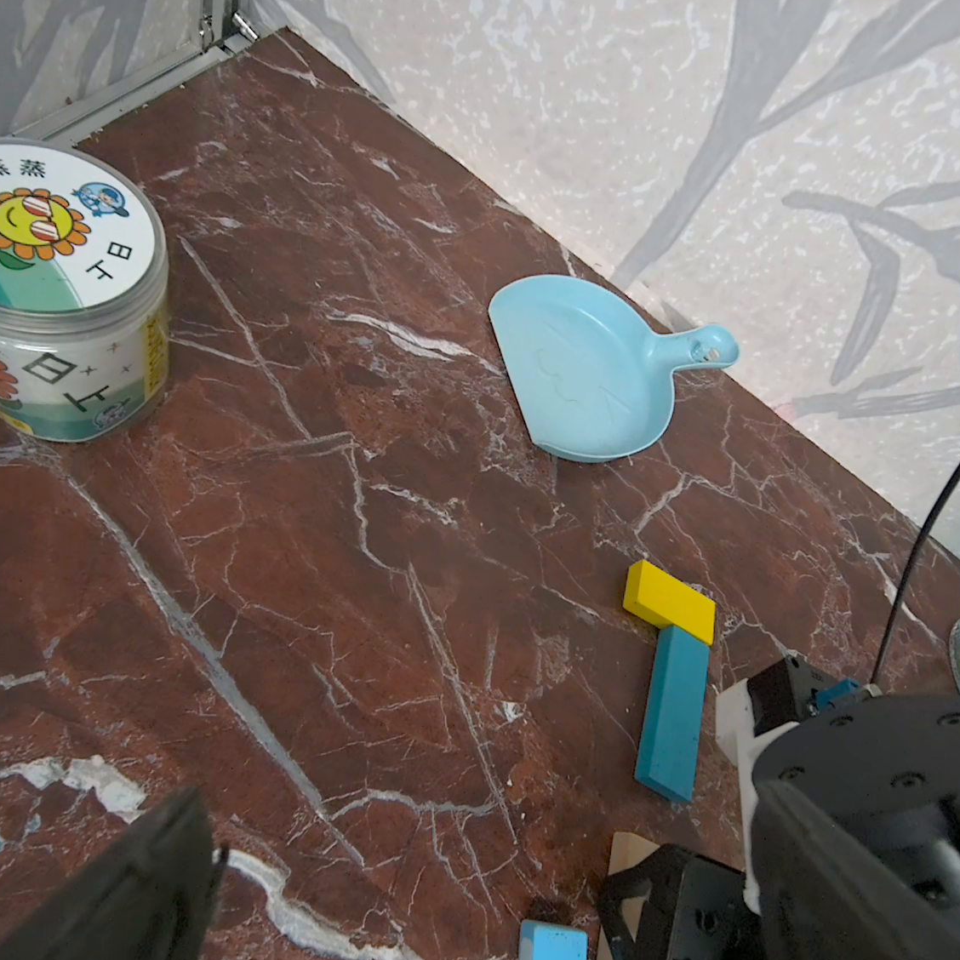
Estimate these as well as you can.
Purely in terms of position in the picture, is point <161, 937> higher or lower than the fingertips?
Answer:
Lower.
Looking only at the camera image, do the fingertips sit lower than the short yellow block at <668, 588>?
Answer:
Yes.
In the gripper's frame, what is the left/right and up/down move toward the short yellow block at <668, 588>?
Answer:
12.4 centimeters to the right and 13.2 centimeters down.
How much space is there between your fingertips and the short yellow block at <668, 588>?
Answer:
30.2 centimeters.
